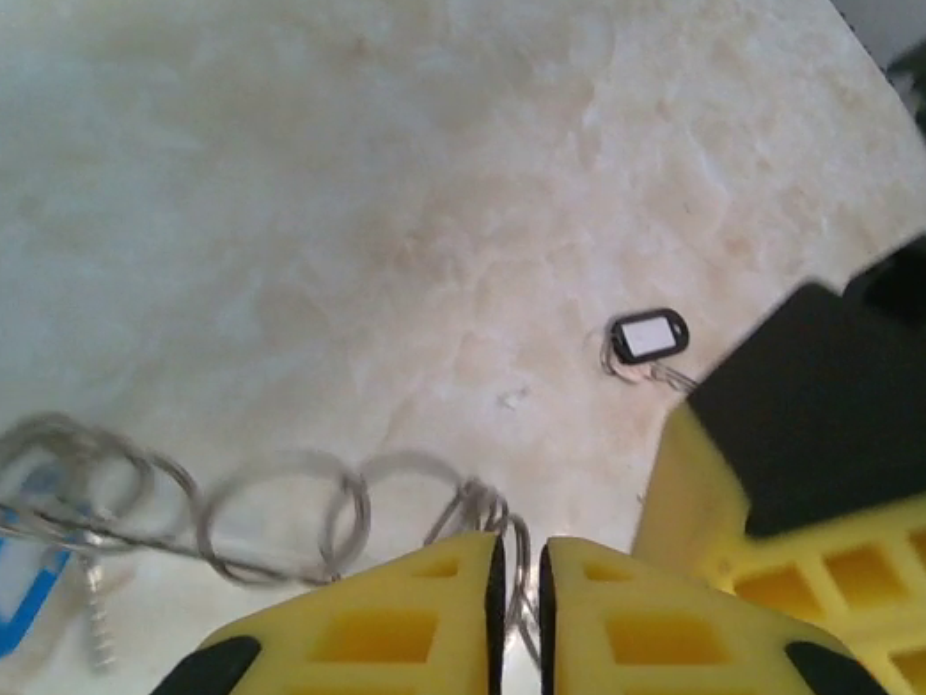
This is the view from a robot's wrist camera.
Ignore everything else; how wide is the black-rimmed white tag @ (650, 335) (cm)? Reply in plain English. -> To grasp the black-rimmed white tag @ (650, 335), the gripper must open about 2.2 centimetres.
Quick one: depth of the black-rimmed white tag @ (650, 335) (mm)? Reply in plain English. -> From the viewpoint of this photo, the black-rimmed white tag @ (650, 335) is 313 millimetres away.
